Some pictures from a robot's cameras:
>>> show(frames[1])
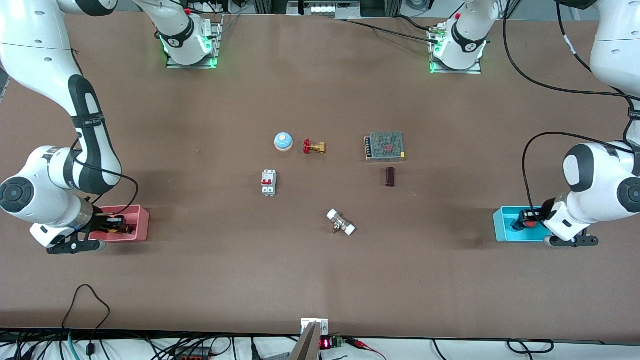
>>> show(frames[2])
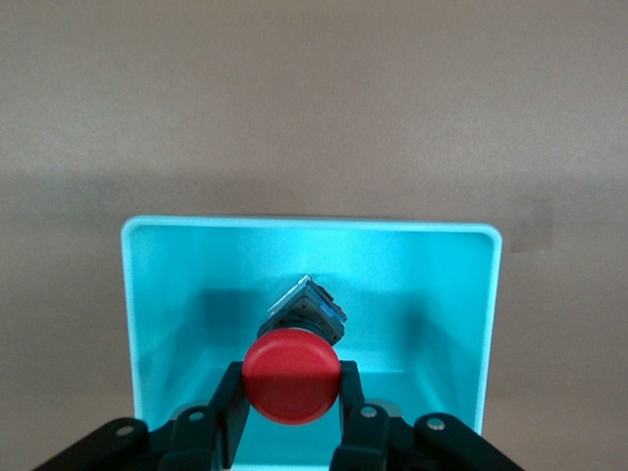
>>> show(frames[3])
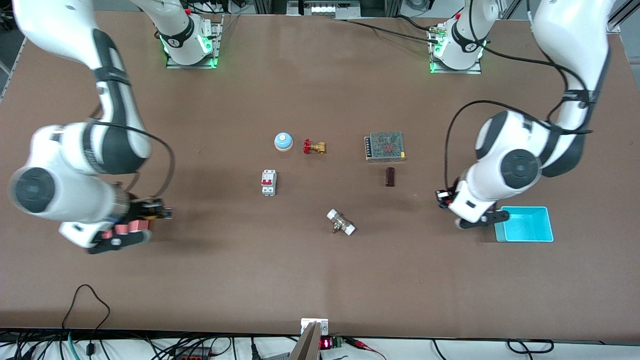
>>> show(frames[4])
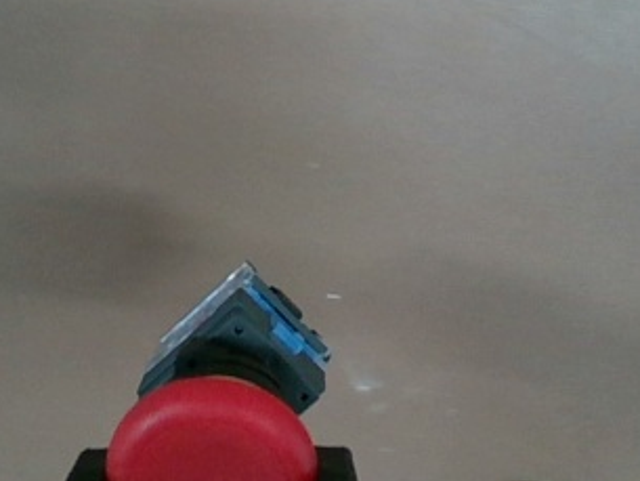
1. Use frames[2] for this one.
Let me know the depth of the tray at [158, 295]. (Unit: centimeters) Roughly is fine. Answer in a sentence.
From where the picture was taken, the tray at [158, 295] is about 17 cm away.
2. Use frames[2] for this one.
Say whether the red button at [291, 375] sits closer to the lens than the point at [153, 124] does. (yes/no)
yes
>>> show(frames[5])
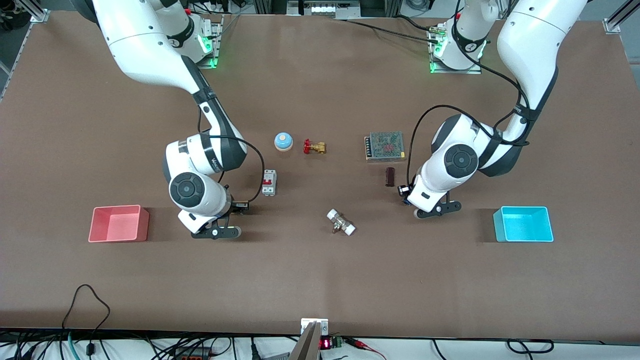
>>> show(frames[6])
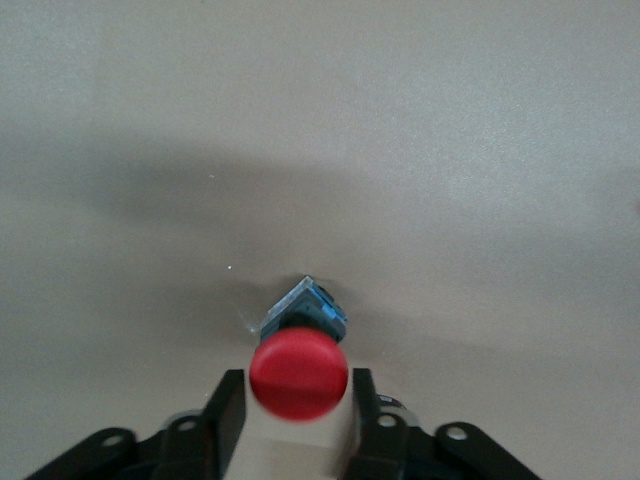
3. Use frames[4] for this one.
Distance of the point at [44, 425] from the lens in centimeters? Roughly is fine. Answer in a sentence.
The z-distance from the camera to the point at [44, 425] is 33 cm.
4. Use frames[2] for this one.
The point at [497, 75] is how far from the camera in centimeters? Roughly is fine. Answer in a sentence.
By my estimate, the point at [497, 75] is 20 cm from the camera.
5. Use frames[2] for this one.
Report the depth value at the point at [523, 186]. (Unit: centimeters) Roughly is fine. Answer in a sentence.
The point at [523, 186] appears at a camera distance of 21 cm.
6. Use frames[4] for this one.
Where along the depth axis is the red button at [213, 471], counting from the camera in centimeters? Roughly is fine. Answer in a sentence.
Along the camera's viewing axis, the red button at [213, 471] is 14 cm out.
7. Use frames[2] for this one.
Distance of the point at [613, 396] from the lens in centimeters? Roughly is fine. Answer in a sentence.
The point at [613, 396] lies at roughly 23 cm from the camera.
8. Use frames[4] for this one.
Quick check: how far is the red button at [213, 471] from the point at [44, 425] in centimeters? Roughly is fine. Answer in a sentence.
The red button at [213, 471] and the point at [44, 425] are 21 cm apart.
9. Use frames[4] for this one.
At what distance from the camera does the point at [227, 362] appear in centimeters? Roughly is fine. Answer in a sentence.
The z-distance from the camera to the point at [227, 362] is 18 cm.
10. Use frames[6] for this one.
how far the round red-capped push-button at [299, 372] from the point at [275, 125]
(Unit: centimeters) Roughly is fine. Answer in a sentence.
The point at [275, 125] lies at a distance from the round red-capped push-button at [299, 372] of about 13 cm.
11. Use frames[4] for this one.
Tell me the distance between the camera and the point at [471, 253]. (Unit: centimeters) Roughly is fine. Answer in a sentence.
The picture puts the point at [471, 253] at a depth of 31 cm.
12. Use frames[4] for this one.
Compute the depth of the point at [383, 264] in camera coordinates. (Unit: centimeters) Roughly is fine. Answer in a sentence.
The point at [383, 264] has a depth from the camera of 31 cm.
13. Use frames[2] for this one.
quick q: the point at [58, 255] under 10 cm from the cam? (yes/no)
no
